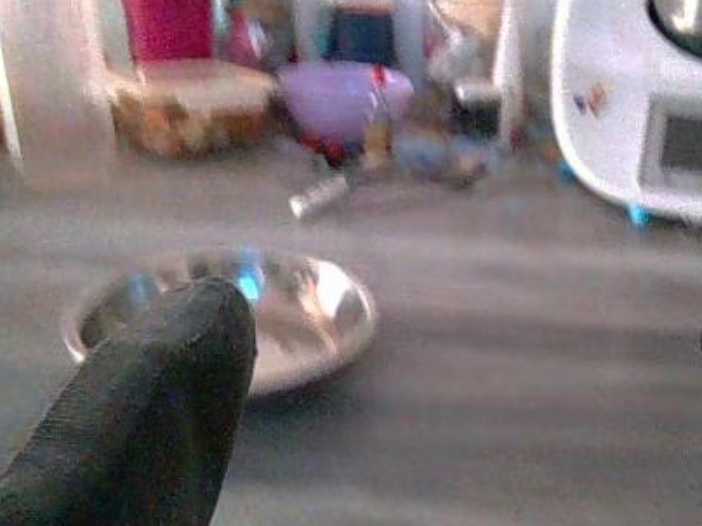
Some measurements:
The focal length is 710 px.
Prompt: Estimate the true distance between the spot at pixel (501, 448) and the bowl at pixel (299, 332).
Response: 13 cm

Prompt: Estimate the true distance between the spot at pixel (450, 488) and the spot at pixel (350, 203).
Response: 33 cm

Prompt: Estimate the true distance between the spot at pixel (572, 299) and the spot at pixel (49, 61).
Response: 42 cm

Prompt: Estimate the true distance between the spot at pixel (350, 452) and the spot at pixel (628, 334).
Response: 18 cm

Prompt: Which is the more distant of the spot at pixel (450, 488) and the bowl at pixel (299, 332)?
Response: The bowl at pixel (299, 332)

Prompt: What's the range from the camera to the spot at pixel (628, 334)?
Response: 38 cm

